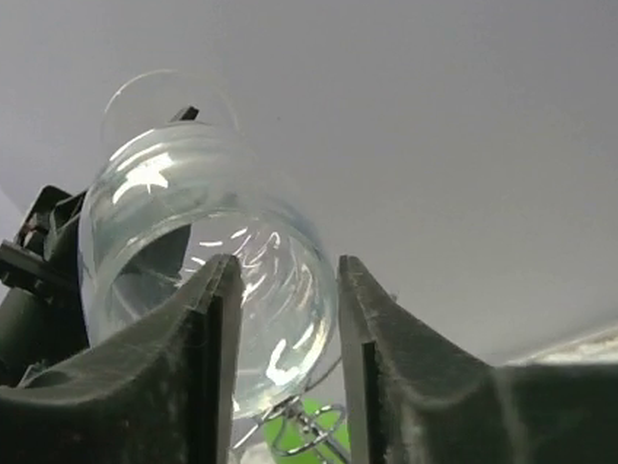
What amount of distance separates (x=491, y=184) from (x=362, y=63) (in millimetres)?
233

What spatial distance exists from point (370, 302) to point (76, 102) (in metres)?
0.899

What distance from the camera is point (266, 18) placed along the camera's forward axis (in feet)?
2.388

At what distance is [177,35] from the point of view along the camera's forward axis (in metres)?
0.779

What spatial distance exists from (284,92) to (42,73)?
408 millimetres

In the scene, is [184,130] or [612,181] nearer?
[184,130]

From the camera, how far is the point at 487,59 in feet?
2.207

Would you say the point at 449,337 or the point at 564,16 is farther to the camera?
the point at 449,337

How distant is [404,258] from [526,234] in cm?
17.7

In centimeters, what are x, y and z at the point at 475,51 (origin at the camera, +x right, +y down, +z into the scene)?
(20.0, -21.6, 67.2)

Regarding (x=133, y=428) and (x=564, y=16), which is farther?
(x=564, y=16)

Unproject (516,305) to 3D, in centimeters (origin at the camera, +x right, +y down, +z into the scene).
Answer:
(29.9, 10.5, 82.8)

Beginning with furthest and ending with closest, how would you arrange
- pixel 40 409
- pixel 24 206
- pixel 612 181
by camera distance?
pixel 24 206, pixel 612 181, pixel 40 409

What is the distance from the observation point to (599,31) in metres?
0.622

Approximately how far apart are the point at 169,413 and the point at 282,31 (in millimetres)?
714

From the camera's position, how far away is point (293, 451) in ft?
1.737

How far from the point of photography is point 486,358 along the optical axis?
89.2 cm

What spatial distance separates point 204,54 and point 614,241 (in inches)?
23.66

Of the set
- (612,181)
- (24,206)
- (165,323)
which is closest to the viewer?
(165,323)

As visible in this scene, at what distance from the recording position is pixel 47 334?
0.840ft

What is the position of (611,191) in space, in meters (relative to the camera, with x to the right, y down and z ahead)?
(0.377, -0.050, 0.706)

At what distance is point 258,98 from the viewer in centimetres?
79.0

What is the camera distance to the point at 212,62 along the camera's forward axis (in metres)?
0.784
